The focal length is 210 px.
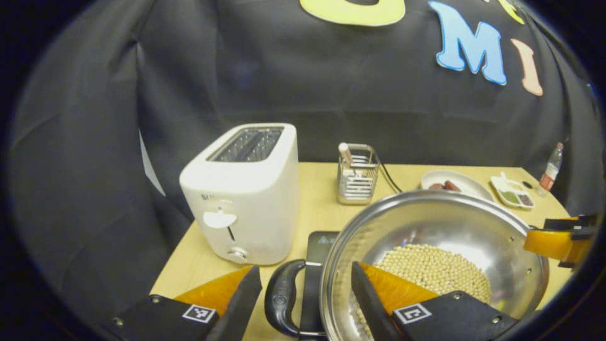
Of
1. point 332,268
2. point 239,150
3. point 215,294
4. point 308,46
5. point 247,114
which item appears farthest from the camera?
point 247,114

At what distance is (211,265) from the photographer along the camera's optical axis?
0.873 ft

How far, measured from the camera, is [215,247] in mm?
249

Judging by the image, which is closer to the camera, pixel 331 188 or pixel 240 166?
pixel 240 166

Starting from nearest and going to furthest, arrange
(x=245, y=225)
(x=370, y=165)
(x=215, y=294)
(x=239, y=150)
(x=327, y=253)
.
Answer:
1. (x=215, y=294)
2. (x=245, y=225)
3. (x=327, y=253)
4. (x=239, y=150)
5. (x=370, y=165)

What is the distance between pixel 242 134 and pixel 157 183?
1.659ft

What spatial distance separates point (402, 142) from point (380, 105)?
0.497 feet

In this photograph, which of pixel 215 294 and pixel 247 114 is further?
pixel 247 114

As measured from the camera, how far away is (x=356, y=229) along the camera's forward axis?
18.8 cm

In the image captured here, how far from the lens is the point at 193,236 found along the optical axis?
1.049ft

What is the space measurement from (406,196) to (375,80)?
40.6 cm

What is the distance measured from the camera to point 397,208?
0.216 meters

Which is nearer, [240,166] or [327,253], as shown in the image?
[240,166]

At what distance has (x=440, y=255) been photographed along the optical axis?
20.1cm

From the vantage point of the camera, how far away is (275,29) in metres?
0.403

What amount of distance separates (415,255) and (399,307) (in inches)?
7.02

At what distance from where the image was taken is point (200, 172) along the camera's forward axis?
206 millimetres

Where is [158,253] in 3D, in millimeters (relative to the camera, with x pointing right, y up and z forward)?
(-483, -314, 487)

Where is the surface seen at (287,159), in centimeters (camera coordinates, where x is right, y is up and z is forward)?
(-2.0, 1.5, 25.5)

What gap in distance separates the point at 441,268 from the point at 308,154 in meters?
0.486

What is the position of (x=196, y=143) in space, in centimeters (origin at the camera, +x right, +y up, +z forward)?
(-32.6, 9.4, 55.3)

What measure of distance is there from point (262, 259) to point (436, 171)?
0.500m

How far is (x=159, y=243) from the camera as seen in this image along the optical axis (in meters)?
0.502
